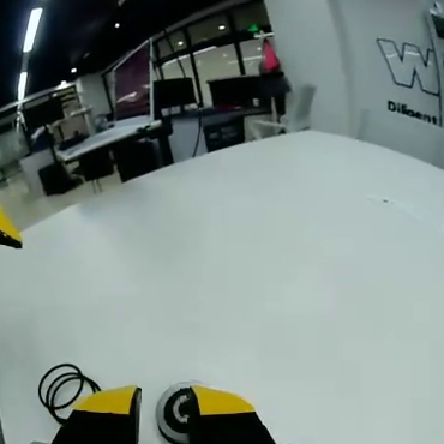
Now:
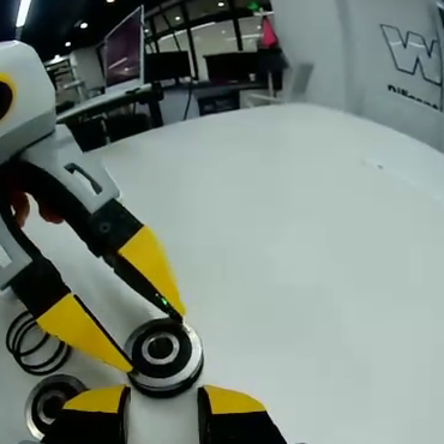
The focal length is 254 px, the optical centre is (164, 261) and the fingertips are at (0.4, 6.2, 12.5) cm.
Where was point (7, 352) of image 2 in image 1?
[41, 405]
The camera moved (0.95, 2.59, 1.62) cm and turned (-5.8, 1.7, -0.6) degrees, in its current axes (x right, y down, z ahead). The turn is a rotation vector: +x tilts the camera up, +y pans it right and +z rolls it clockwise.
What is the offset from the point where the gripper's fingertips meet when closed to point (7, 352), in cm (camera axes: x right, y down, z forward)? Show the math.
Match in image 1: (41, 405)
Lens distortion: noticeable, but triangulation still works here
Corrected for the turn = (41, 405) rotated by (5.8, -1.7, 0.6) degrees = (37, 373)
Shift in x = 37 - 7 = 30 px
Pixels from centre = 37 - 164 = -127 px
Depth = (focal length * move right - pixels from centre * move ahead) / shift = (254 * 0.95 - (-127) * 1.62) / 30 = (241.3 - (-205.74)) / 30 = 447.04 / 30 = 14.9 cm
Right of the camera: about -11.2 cm
Down from the camera: about 6.5 cm
From the fingertips = (right, down, depth) - fingertips = (-11.2, 6.5, 14.9) - (0.4, 6.2, 12.5) = (-11.6, 0.3, 2.4) cm
Between the fingers? no
